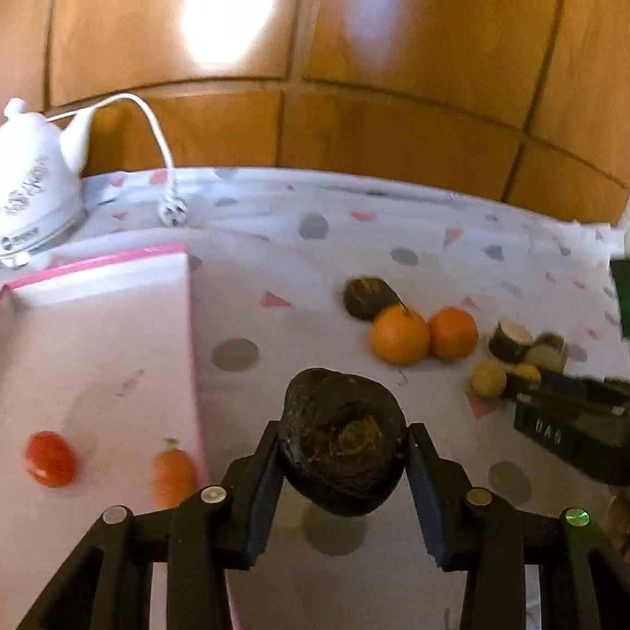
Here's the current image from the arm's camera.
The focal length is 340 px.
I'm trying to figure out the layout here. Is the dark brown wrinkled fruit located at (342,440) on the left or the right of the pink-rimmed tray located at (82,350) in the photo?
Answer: right
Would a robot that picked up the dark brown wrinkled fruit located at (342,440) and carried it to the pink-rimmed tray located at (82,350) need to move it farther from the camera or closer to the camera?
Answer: farther
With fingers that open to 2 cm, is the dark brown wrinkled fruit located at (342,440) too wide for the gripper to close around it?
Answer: Yes.
